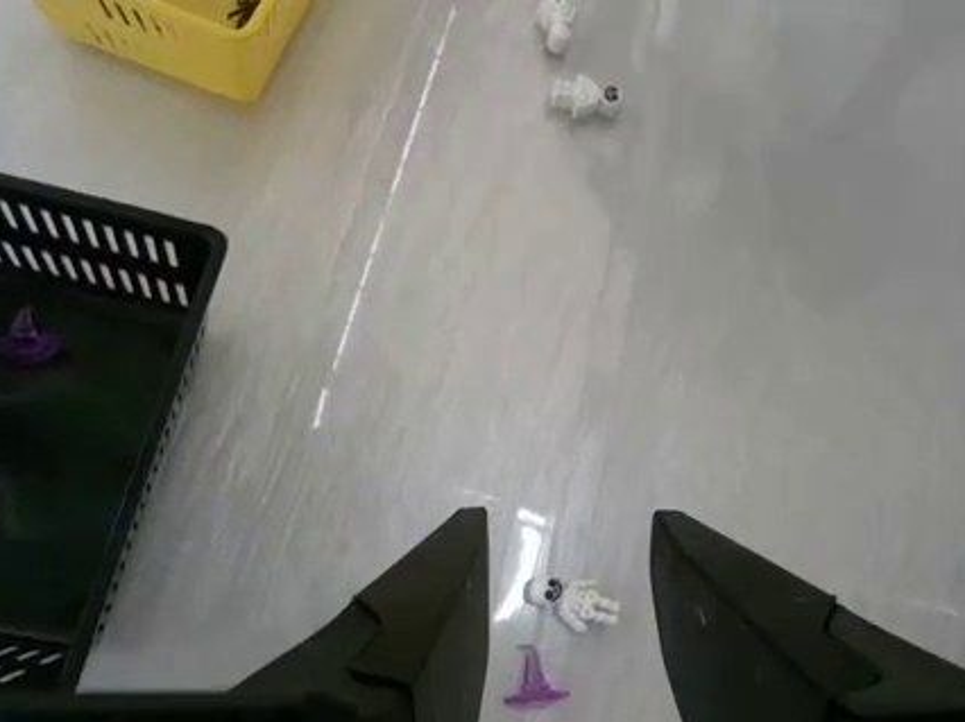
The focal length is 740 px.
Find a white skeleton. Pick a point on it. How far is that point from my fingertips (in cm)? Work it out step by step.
Where the fingertips would meet: pixel (574, 543), depth ≈ 11.0 cm
White skeleton: pixel (583, 607), depth ≈ 27.7 cm
Forward = object depth - fingertip depth = 27.7 - 11.0 = 16.7 cm
Right of the fingertips ≈ 1.9 cm
Down from the fingertips ≈ 5.4 cm
Straight-line distance = sqrt(forward^2 + right^2 + down^2) = sqrt(16.7^2 + 1.9^2 + 5.4^2) = 17.7 cm
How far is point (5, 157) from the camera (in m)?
0.30
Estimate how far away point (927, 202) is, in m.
0.38
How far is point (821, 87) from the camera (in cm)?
39.2
